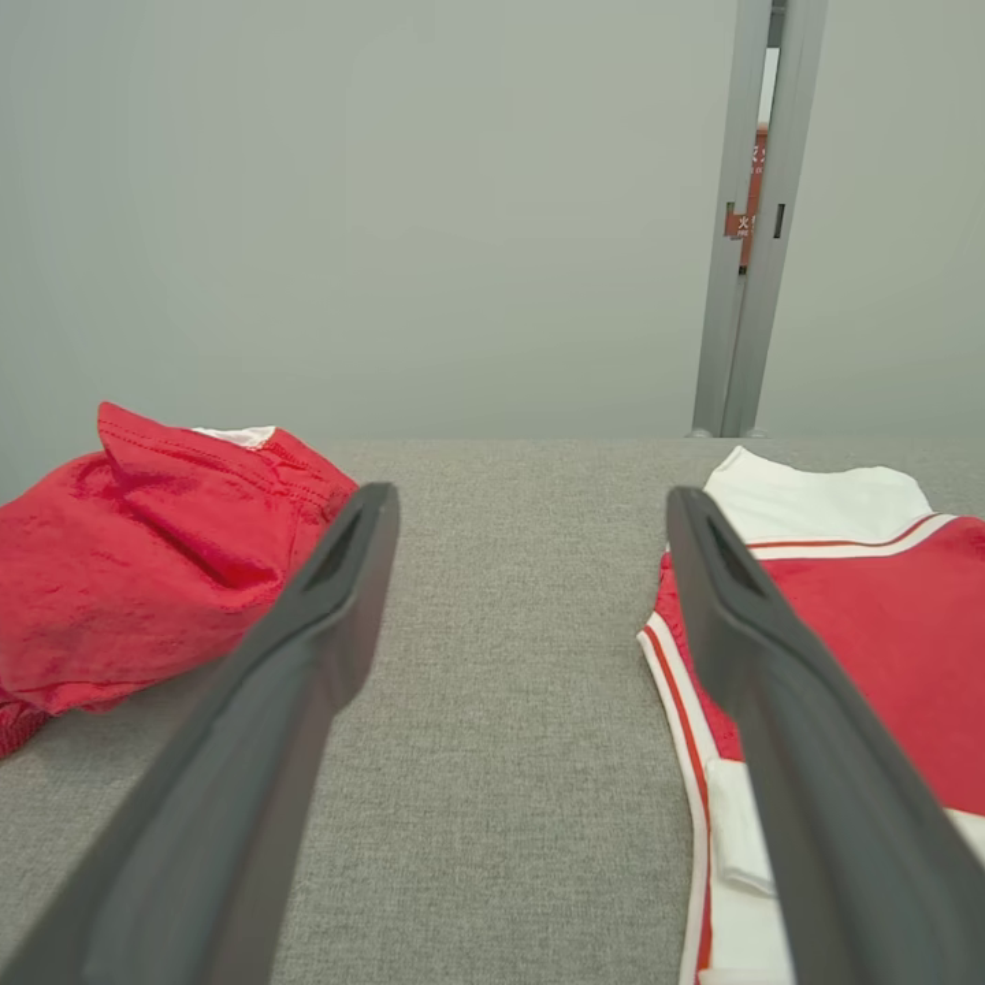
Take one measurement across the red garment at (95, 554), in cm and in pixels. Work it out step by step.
Real size ≈ 9.3 cm
Edge pixels: (36, 484), (190, 668)
Size in pixels = sqrt((190 - 36)^2 + (668 - 484)^2) = 240 px
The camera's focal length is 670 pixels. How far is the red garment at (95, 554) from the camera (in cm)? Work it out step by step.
Depth = focal length * real size / size in pixels = 670 * 9.3 / 240 = 26.0 cm
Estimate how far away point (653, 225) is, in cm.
71.1
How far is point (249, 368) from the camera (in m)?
0.807
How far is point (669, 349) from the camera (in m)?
0.775
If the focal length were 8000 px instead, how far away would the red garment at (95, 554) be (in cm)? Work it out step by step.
Depth = focal length * real size / size in pixels = 8000 * 9.3 / 240 = 310.0 cm
